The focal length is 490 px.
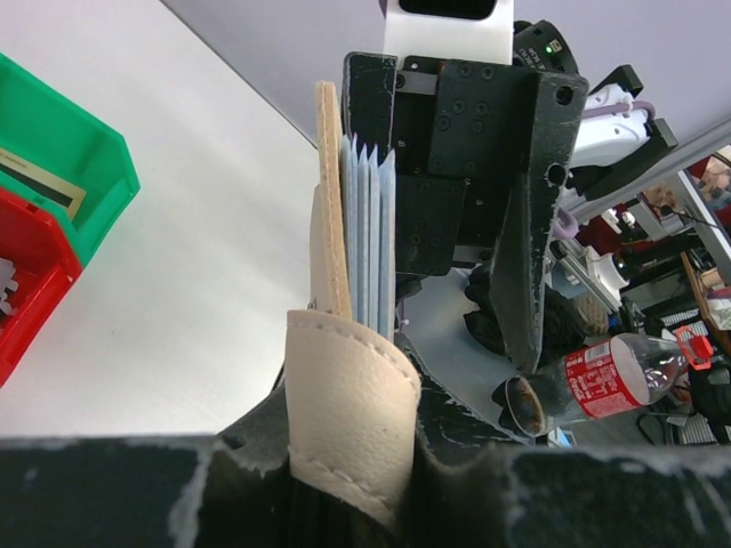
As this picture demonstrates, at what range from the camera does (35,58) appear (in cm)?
54.2

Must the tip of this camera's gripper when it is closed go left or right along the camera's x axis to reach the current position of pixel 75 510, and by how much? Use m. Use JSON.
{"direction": "left", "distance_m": 0.018}

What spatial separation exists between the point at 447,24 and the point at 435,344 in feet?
2.123

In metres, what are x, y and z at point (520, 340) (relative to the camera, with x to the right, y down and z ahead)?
(0.058, 0.025, 0.186)

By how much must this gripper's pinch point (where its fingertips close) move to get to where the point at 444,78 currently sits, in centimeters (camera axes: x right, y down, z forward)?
(3.4, -10.2, 5.9)

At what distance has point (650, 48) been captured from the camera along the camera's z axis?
0.702m

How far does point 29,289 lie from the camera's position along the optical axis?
0.424 meters

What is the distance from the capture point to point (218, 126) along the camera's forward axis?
696 mm

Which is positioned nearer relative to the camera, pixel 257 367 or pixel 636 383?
pixel 257 367

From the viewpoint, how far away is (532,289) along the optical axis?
0.184 m

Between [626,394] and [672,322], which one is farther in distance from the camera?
[672,322]

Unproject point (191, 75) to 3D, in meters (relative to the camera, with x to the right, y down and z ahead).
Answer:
(-0.248, -0.282, 0.704)

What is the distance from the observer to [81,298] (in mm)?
461

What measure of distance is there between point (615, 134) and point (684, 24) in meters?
0.365

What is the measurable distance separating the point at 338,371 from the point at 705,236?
1.146 m

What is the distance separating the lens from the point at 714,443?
12.166ft

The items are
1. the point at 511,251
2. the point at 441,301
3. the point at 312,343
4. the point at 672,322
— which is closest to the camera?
the point at 312,343

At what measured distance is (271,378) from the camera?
0.566 metres

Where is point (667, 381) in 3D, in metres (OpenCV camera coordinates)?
(0.431, 0.154, 0.695)

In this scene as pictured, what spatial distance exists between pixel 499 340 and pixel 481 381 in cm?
9.0

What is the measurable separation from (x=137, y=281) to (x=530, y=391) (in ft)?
2.075

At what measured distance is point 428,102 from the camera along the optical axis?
0.713ft

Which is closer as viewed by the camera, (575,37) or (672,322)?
(575,37)

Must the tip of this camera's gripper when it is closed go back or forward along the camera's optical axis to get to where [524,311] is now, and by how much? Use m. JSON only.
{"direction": "forward", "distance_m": 0.035}

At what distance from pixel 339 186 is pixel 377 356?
1.56 inches

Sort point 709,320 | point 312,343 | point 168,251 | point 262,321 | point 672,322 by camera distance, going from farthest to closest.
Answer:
point 672,322
point 709,320
point 262,321
point 168,251
point 312,343

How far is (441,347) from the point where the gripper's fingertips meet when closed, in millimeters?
694
